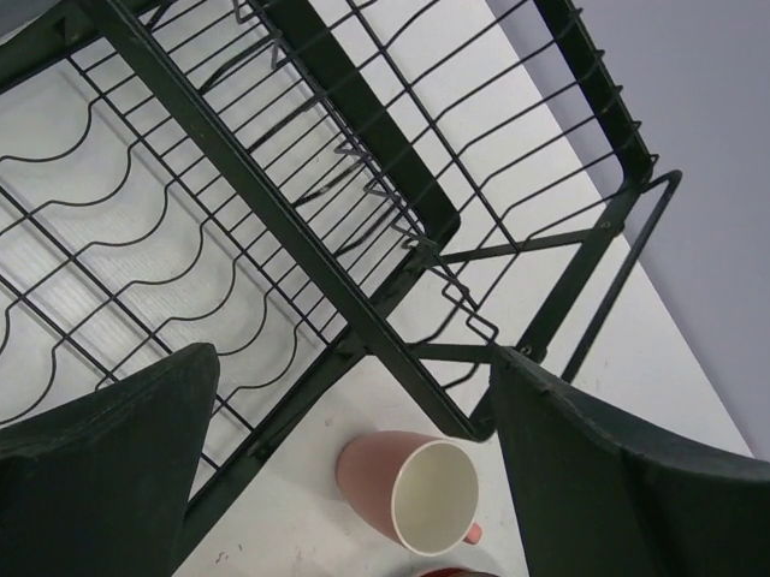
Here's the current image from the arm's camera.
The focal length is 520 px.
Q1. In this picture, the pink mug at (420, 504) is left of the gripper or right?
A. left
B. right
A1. B. right

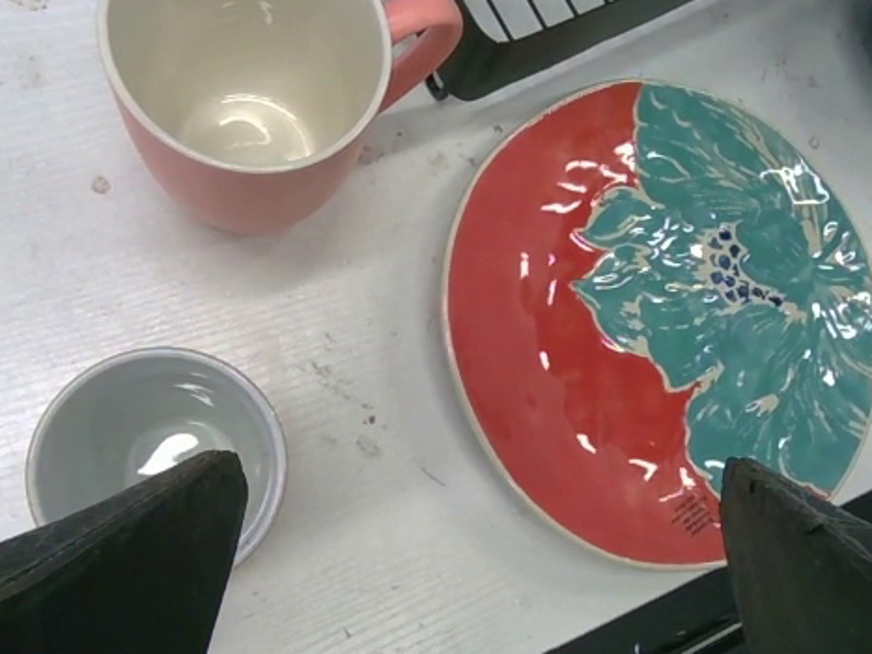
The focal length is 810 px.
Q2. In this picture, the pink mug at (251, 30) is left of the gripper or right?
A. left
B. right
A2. A. left

